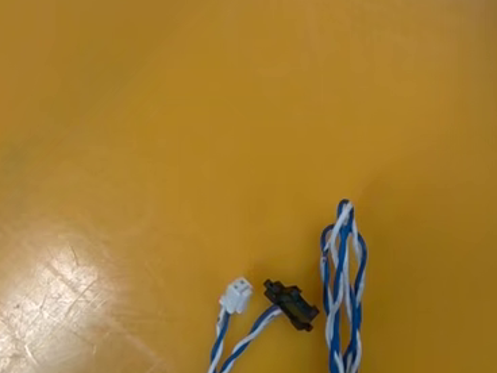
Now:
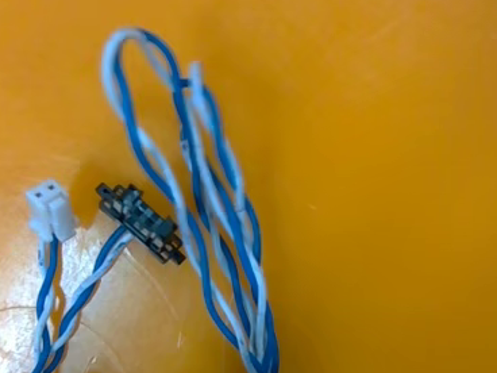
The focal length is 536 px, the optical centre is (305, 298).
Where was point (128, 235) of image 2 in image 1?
[278, 311]
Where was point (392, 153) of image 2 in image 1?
[442, 271]
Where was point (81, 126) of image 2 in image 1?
[256, 244]
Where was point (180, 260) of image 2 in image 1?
[309, 329]
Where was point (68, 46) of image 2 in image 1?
[255, 198]
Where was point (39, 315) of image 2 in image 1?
[212, 359]
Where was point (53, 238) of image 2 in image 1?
[233, 311]
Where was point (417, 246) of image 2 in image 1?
[453, 327]
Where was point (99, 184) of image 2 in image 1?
[266, 279]
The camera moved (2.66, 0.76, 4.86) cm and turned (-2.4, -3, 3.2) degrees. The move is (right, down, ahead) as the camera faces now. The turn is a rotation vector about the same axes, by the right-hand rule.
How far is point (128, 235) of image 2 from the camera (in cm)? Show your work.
Same point in image 1: (278, 311)
Lens distortion: small
Without the rotation = (278, 311) rotated by (2.4, 3, -3.2) degrees = (306, 289)
Parallax in x = 306 - 128 = 178 px
Pixels from centre = 306 - 305 = 1 px
Depth = (focal length × move right - pixels from centre × move ahead) / parallax = (536 × 2.66 - 1 × 4.86) / 178 = (1425.76 - 4.86) / 178 = 1420.9 / 178 = 8.0 cm
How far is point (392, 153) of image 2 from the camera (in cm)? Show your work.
Same point in image 1: (442, 271)
Lens distortion: small
Without the rotation = (442, 271) rotated by (2.4, 3, -3.2) degrees = (470, 239)
Parallax in y = 239 - 153 = 86 px
Pixels from centre = 239 - 298 = -59 px
Depth = (focal length × move down - pixels from centre × move ahead) / parallax = (536 × 0.76 - (-59) × 4.86) / 86 = (407.36 - (-286.74)) / 86 = 694.1 / 86 = 8.1 cm
